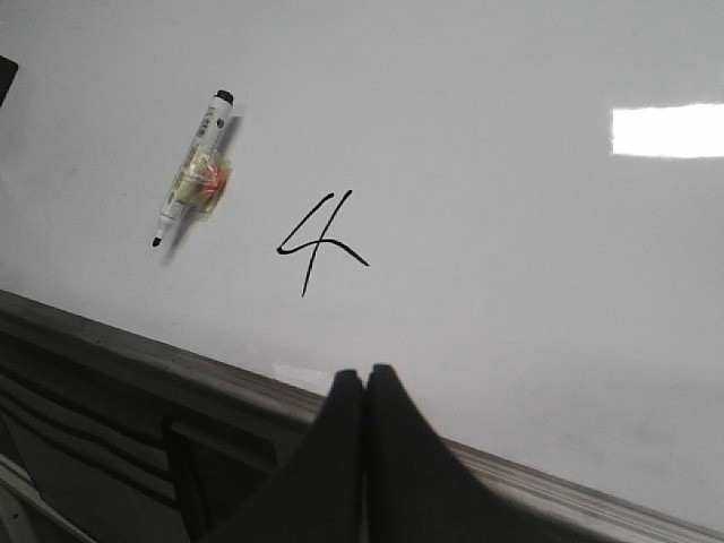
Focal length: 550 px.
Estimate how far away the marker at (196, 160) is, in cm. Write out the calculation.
Actual size ~ 12.2 cm
Edges: (166, 232), (226, 91)
Size in pixels = sqrt((226 - 166)**2 + (232 - 91)**2) = 153 px
Distance from the camera = focal length * actual size / size in pixels = 550 * 12.2 / 153 = 43.9 cm
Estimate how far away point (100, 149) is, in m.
0.540
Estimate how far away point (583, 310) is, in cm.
27.7
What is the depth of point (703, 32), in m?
0.287
